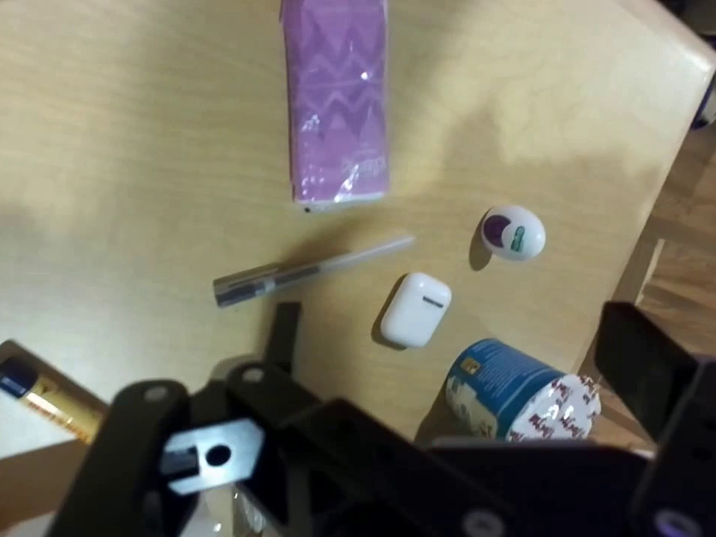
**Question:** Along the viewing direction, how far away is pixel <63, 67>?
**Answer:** 245 mm

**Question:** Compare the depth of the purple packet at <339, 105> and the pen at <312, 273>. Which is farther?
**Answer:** The pen

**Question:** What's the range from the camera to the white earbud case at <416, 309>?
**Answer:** 379 mm

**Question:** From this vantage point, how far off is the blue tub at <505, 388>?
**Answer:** 391 mm

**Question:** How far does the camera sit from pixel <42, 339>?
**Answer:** 280 mm

